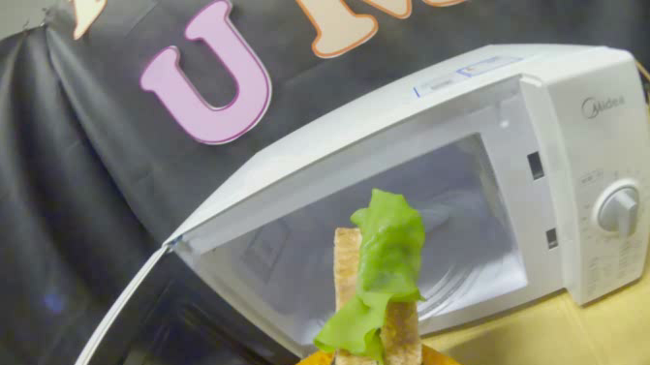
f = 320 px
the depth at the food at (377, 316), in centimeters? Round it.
11

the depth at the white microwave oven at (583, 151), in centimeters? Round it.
15

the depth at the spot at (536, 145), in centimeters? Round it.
18

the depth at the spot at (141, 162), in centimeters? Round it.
66

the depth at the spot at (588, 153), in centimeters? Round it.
14

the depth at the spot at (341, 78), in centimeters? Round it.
50

